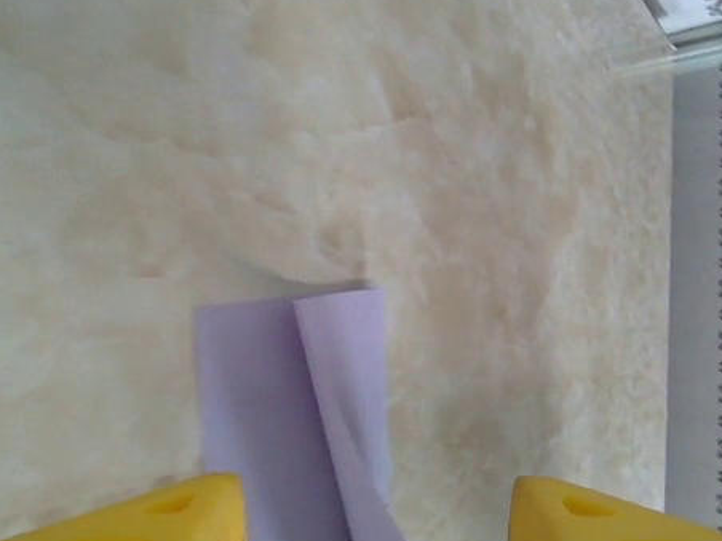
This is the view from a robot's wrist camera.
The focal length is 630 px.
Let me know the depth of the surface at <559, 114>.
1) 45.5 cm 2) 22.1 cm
1)
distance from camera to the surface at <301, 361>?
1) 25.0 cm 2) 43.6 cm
1)
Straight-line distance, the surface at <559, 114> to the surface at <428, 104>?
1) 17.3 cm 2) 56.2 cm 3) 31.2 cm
1)
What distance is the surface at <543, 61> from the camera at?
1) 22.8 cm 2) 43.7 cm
2)
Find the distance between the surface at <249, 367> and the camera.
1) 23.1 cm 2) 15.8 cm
1)
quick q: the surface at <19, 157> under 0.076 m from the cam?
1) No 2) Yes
1)
